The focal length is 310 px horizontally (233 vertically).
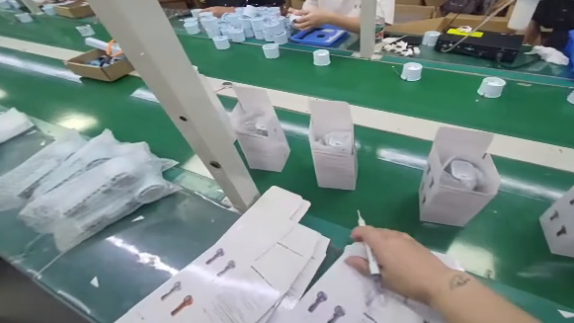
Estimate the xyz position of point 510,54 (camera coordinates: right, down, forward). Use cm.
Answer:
(70.5, -43.0, 85.5)

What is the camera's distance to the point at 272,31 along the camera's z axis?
1.049 m

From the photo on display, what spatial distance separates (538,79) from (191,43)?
1.307 m

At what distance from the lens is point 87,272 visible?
611mm

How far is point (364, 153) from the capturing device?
2.227ft

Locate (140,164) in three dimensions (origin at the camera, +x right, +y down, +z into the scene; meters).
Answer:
(-0.276, 0.001, 0.640)

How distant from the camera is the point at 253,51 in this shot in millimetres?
1100

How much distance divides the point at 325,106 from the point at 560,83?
31.36 inches

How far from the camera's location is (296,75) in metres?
1.048

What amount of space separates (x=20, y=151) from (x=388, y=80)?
1.052 meters

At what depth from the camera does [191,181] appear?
693 millimetres

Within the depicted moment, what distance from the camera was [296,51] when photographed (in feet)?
3.352

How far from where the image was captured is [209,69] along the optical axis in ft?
4.215

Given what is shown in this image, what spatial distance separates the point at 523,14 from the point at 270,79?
2.790 ft

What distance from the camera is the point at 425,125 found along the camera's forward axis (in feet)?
2.438

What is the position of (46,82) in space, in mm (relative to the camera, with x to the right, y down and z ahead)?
(-986, -428, 1305)

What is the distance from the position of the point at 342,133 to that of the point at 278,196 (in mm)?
197
